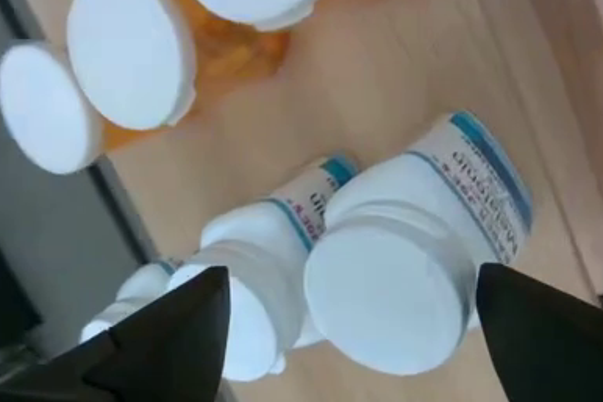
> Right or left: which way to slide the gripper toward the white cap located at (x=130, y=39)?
left
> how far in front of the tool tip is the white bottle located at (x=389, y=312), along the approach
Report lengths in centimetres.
0.7 cm
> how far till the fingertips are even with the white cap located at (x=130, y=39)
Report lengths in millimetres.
56 mm
